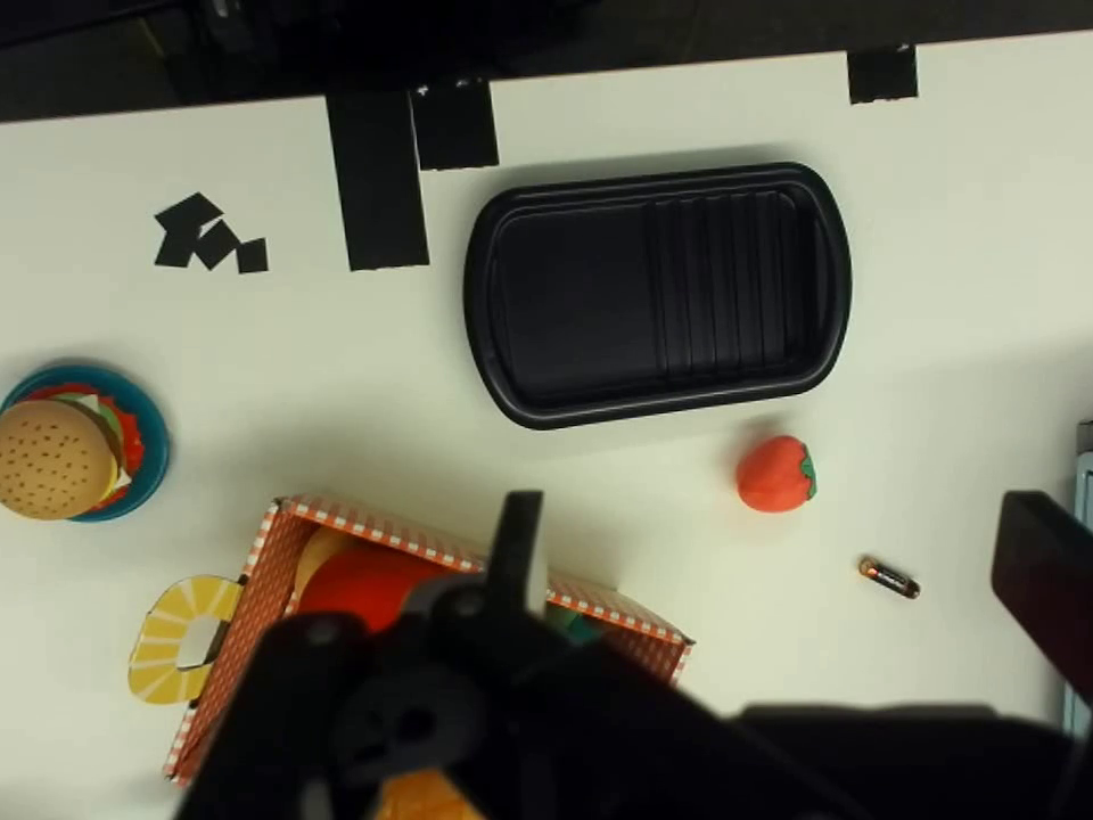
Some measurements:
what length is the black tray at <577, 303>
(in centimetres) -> About 25.4 cm.
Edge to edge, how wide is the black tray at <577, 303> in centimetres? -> About 15.3 cm.
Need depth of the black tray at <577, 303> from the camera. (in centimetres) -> About 54.9 cm.
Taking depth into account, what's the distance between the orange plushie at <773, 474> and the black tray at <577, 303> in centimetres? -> About 17.4 cm.
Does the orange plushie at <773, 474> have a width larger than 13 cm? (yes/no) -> No.
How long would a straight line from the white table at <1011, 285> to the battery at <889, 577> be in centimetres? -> About 23.4 cm.
